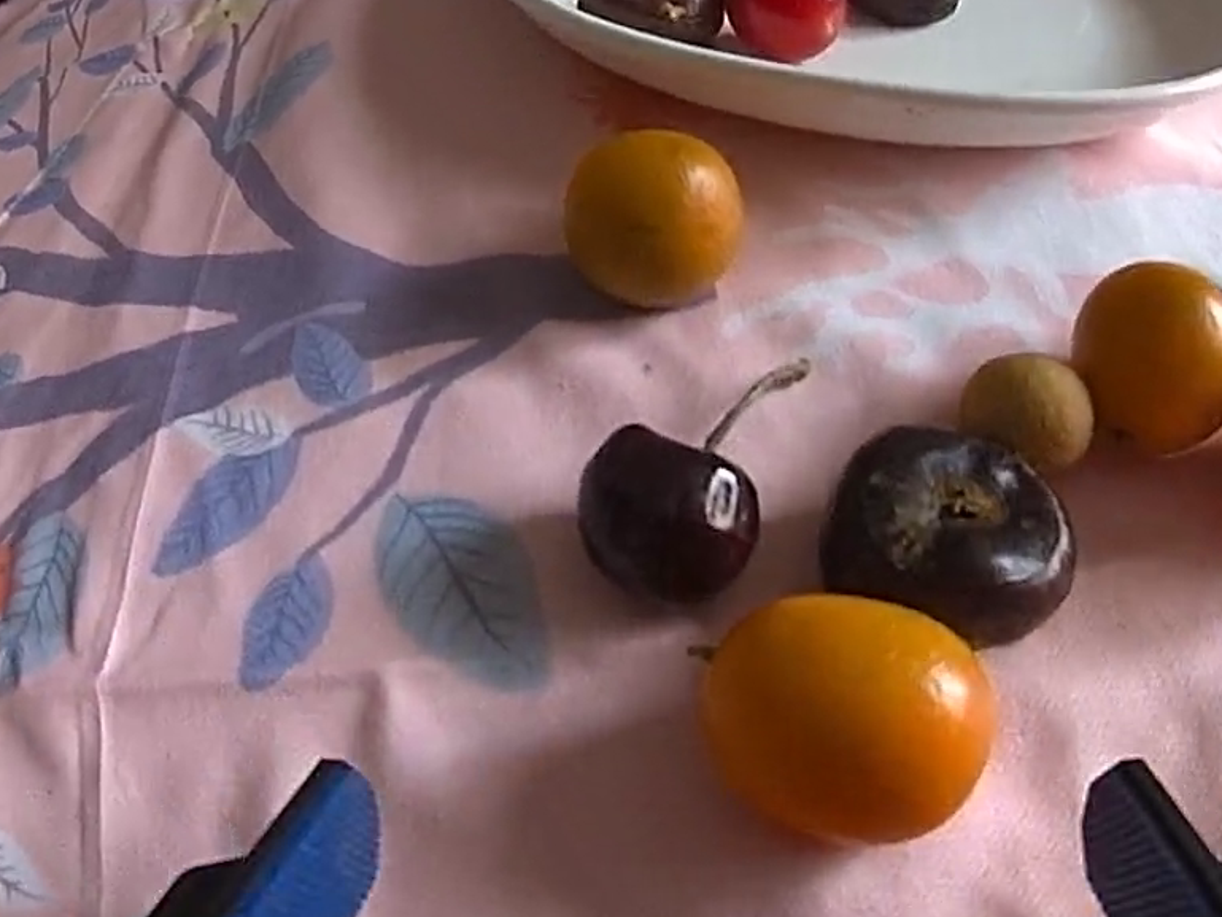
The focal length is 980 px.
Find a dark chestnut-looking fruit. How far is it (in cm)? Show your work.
Pixel: (943, 520)
Opposite edges: (836, 487), (1074, 577)
Size in the image = √((1074 − 836)² + (577 − 487)²) = 254 px
Physical size ≈ 4.0 cm
Depth = focal length × physical size / size in the image = 980 × 4.0 / 254 = 15.4 cm
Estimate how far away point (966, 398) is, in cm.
17.2
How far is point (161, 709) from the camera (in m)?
0.146
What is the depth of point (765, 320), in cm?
19.9
